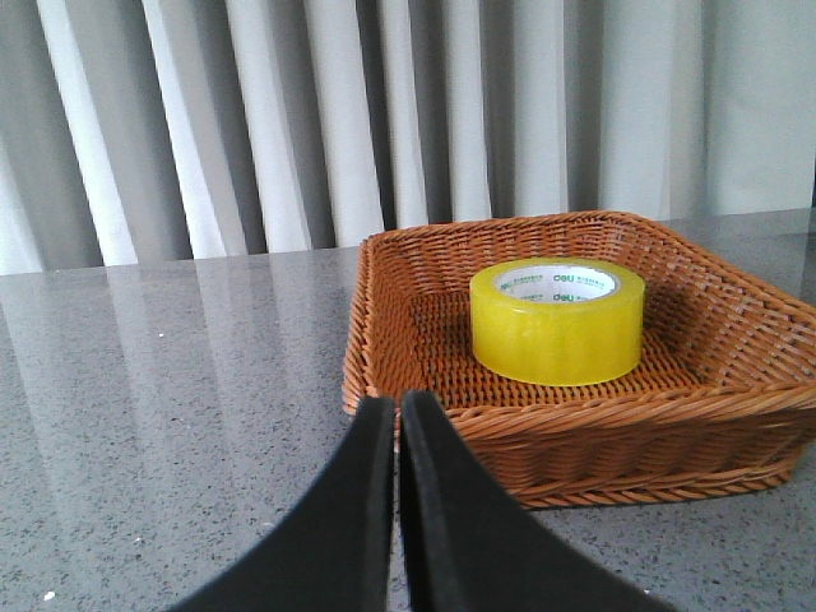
Question: Suppose a toy car drives from the brown wicker basket at <712, 417> straight to the photo's left side. Does it have to cross the middle of the photo?
Answer: yes

Question: One statement says the tape is right of the image centre; another says it is left. Which should be accepted, the first or the second?
Answer: the first

Question: If this photo were printed on thin paper, held up to a light and viewed from the back, on which side would the tape be: left or right?
Answer: left

